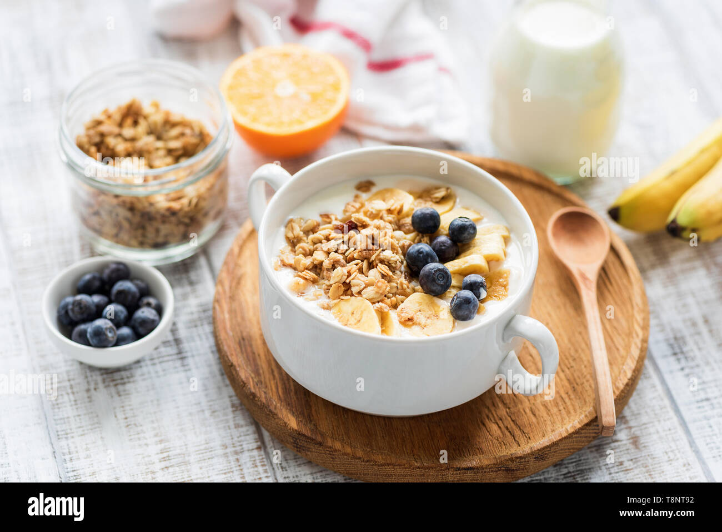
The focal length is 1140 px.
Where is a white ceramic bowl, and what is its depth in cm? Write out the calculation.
Location: (391, 356)
Opposite edges: (248, 194), (534, 393)
Span in the image = sqrt((534 - 248)^2 + (393 - 194)^2) = 348 px
True span ≈ 15.6 cm
Distance = focal length * true span / span in the image = 1140 * 15.6 / 348 = 51.1 cm
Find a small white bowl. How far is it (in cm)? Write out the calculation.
Location: (106, 353)
Opposite edges: (43, 312), (173, 314)
Span in the image = sqrt((173 - 43)^2 + (314 - 312)^2) = 130 px
True span ≈ 6.4 cm
Distance = focal length * true span / span in the image = 1140 * 6.4 / 130 = 56.1 cm
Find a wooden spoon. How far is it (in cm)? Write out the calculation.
Location: (583, 267)
Opposite edges: (572, 207), (611, 434)
Span in the image = sqrt((611 - 572)^2 + (434 - 207)^2) = 230 px
True span ≈ 12.1 cm
Distance = focal length * true span / span in the image = 1140 * 12.1 / 230 = 60.0 cm
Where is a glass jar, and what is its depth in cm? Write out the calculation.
Location: (138, 188)
Opposite edges: (141, 60), (154, 263)
Span in the image = sqrt((154 - 141)^2 + (263 - 60)^2) = 203 px
True span ≈ 10.8 cm
Distance = focal length * true span / span in the image = 1140 * 10.8 / 203 = 60.7 cm
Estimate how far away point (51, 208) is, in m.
0.639
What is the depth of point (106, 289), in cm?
57.8
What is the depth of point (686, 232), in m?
0.607
